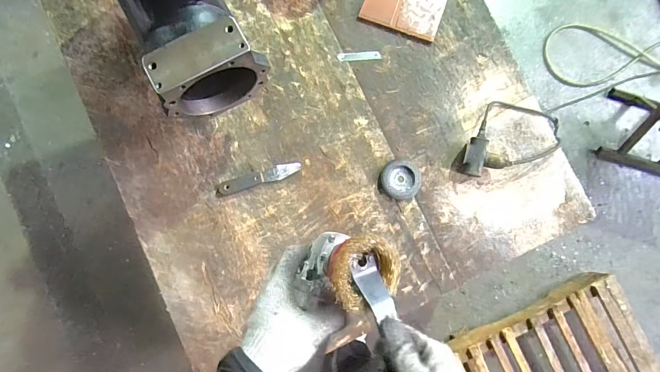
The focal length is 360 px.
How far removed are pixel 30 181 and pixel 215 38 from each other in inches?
44.05

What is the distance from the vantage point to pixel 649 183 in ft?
4.632

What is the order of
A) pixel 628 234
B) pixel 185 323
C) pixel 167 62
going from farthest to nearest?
pixel 628 234
pixel 185 323
pixel 167 62

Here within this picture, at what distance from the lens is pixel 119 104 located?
789 millimetres

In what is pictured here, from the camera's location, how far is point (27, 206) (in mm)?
1234

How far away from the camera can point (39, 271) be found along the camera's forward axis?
1.227 metres

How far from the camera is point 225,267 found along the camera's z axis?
774mm

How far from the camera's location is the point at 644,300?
1345 mm

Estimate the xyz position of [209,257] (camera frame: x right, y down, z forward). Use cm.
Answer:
(-25.7, 15.2, 77.4)

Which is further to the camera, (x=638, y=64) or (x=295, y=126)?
(x=638, y=64)

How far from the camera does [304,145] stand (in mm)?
808

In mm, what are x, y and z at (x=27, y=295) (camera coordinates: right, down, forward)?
(-1025, 369, 1230)

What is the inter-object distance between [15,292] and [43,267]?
0.414ft

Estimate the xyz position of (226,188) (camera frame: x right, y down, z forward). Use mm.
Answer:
(-223, 4, 783)

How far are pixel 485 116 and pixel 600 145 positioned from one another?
2.966 feet

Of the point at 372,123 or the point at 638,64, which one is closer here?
the point at 372,123

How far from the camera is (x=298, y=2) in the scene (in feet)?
2.753

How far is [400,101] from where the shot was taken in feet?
2.710

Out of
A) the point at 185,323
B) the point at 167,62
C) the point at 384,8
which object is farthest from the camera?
the point at 384,8

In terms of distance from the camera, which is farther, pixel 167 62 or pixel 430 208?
pixel 430 208

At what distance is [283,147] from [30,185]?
1.027 m

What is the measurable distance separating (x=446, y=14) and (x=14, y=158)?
1.441m

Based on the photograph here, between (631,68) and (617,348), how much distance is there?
3.565 feet
